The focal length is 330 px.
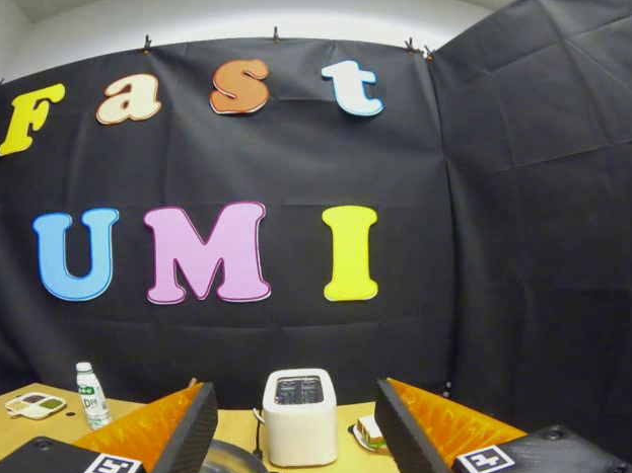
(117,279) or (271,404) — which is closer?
(271,404)

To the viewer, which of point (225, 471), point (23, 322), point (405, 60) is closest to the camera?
point (225, 471)

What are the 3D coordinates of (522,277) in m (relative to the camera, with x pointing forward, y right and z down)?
(0.803, 0.598, 0.128)

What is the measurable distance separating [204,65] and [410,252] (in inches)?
43.21

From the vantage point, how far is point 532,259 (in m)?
0.778

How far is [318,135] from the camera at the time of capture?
1064mm

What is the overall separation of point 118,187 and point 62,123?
45.9 cm

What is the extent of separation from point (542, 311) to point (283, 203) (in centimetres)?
85.0

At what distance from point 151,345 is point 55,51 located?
1.734m

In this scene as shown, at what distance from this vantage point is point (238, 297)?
36.79 inches

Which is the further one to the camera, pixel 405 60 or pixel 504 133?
pixel 405 60

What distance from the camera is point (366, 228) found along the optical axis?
1024 mm

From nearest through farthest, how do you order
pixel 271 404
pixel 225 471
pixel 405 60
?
pixel 225 471, pixel 271 404, pixel 405 60

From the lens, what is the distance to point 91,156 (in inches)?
36.04

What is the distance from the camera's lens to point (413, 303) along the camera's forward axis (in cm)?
100.8

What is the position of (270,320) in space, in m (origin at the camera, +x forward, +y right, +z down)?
(0.939, -0.133, 0.285)

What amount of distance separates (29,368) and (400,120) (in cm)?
170.7

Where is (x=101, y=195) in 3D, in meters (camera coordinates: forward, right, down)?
(0.903, -0.698, -0.155)

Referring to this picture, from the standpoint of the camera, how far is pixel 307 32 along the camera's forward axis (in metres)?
1.246

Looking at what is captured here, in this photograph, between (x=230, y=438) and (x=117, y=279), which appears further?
(x=117, y=279)

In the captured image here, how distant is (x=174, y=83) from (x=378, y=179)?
33.28 inches

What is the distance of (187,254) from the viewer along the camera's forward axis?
932mm

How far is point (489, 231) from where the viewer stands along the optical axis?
0.940 m
